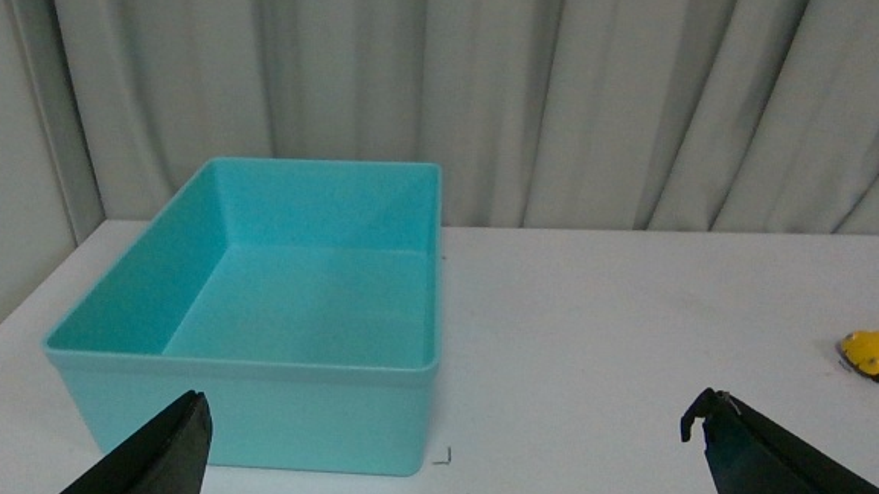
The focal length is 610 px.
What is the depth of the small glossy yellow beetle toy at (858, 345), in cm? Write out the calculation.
Real span ≈ 3.5 cm
Opposite edges: (858, 331), (858, 372)
Span in the image = 372 - 331 = 41 px
Distance = focal length · real span / span in the image = 610 · 3.5 / 41 = 52.1 cm
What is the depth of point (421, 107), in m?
0.62
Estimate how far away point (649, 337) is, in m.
0.54
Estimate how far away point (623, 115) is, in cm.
61.6
